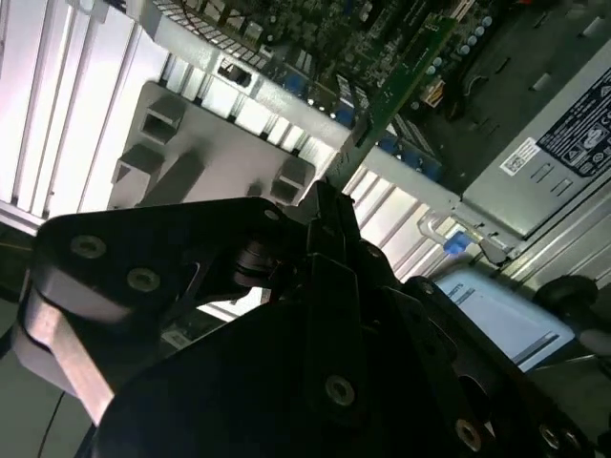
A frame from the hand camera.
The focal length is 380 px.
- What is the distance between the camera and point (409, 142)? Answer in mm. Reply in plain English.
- The camera is separated from point (409, 142) by 290 mm.
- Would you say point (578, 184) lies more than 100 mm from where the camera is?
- yes
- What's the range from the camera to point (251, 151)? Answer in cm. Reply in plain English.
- From the lens, point (251, 151) is about 42.8 cm away.
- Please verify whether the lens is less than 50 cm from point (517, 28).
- yes
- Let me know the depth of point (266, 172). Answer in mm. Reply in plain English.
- The z-distance from the camera to point (266, 172) is 441 mm.
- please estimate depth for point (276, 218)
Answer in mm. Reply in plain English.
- From the viewpoint of this photo, point (276, 218) is 115 mm away.
